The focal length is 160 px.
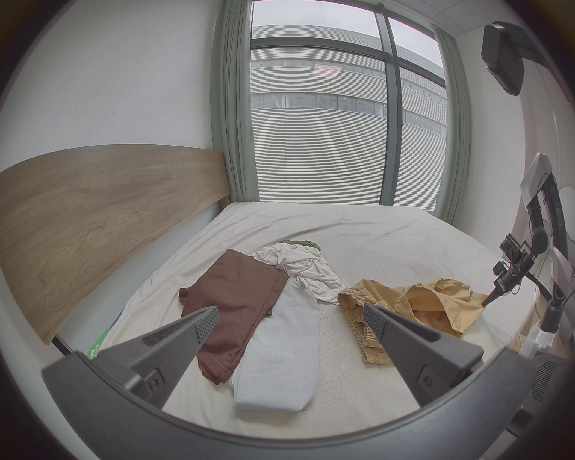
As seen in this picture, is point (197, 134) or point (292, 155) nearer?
point (197, 134)

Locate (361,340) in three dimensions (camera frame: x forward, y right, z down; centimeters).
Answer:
(29.0, 16.9, 25.3)

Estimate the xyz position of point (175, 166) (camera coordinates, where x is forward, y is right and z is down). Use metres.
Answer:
(0.646, -0.565, -0.321)

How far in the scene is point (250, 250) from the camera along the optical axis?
2.130 feet

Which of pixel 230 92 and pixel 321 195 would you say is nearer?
pixel 230 92

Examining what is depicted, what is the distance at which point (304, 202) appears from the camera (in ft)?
5.02

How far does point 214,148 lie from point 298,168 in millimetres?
793

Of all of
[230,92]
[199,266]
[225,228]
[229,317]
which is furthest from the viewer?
[230,92]

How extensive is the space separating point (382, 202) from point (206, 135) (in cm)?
181.8

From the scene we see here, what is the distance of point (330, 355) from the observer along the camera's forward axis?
0.883ft

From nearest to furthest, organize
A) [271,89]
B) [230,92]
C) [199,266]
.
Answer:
[199,266], [230,92], [271,89]

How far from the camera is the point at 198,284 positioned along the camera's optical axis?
1.152ft

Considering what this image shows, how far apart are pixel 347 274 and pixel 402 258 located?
30.1cm

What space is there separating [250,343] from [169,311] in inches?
9.97

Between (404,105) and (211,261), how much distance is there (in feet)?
6.88

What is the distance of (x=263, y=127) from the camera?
126.9 cm

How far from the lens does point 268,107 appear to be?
119.8 cm

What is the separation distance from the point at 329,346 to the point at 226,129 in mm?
1513

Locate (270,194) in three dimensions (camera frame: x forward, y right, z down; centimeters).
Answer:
(148.7, -16.5, -35.1)

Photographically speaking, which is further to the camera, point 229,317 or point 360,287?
point 360,287

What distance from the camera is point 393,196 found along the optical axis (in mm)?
1418

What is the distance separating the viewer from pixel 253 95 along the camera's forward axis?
114.5 centimetres

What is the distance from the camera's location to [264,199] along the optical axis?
1.50 metres
